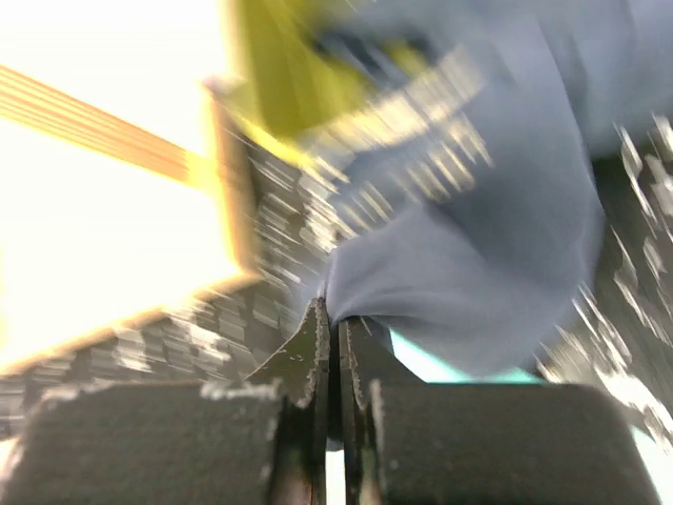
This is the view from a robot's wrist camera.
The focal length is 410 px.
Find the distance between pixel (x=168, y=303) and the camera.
507 mm
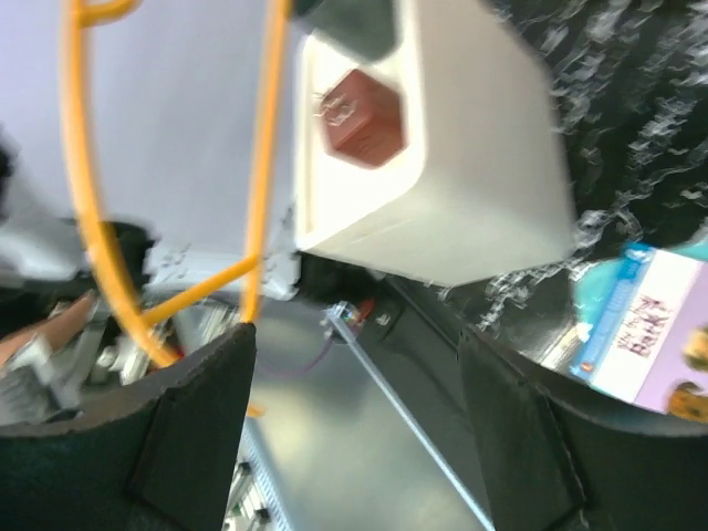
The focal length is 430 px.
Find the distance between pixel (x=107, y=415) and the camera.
69 mm
